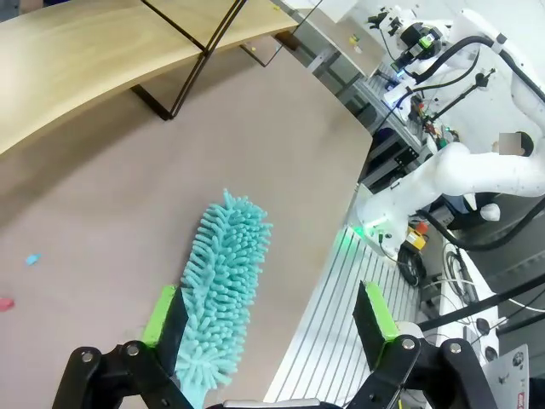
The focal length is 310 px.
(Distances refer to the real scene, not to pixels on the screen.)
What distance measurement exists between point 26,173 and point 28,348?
0.766 ft

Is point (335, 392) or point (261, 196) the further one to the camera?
point (335, 392)

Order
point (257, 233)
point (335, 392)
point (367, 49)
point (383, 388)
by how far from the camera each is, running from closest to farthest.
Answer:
1. point (383, 388)
2. point (257, 233)
3. point (335, 392)
4. point (367, 49)

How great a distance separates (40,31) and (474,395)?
47.8cm

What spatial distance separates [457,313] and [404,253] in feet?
1.645

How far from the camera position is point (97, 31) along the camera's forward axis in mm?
308

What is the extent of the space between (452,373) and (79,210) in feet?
1.410

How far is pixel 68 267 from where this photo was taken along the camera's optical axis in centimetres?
32.2

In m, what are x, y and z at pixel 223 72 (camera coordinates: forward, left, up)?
(0.687, 0.120, 0.327)

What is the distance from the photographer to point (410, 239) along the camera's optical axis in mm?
1016

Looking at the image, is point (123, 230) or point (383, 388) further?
point (123, 230)

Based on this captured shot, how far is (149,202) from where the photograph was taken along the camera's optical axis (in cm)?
43.3

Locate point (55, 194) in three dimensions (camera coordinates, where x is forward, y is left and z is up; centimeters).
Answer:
(34.7, 29.6, 2.0)

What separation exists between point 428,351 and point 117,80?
36.2cm

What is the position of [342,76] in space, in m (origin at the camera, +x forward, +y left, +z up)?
(3.151, -0.766, 1.470)

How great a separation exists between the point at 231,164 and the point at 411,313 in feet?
2.573

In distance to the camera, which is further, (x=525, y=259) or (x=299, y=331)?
(x=525, y=259)

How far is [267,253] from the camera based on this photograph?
52.0 cm

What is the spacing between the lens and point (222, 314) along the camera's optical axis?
0.398 metres

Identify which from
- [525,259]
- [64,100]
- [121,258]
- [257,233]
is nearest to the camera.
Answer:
[64,100]

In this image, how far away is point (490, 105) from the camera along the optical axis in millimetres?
2527

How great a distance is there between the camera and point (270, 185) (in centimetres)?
60.1

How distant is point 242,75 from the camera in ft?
2.377
